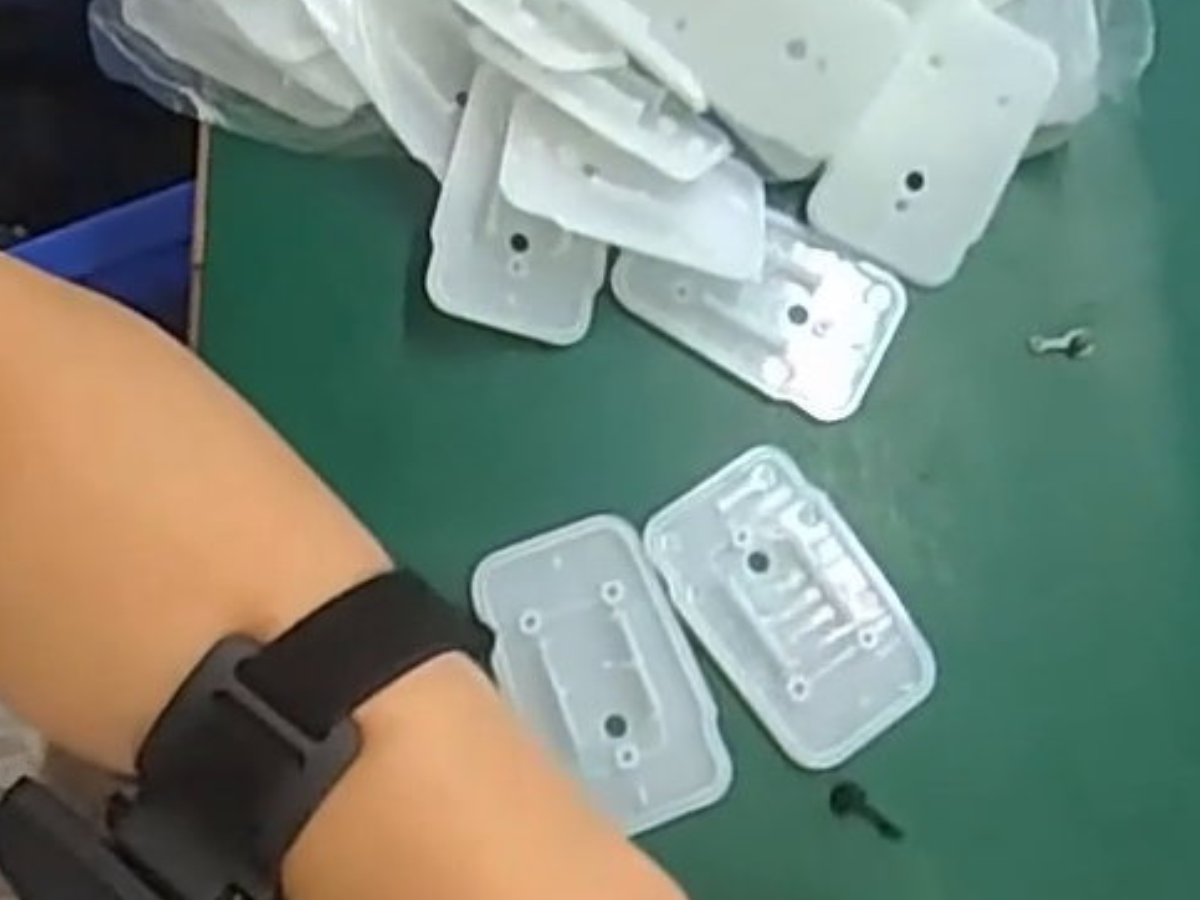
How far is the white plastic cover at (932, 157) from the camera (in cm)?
35.9
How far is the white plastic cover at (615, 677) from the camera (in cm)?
32.9
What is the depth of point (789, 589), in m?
0.334
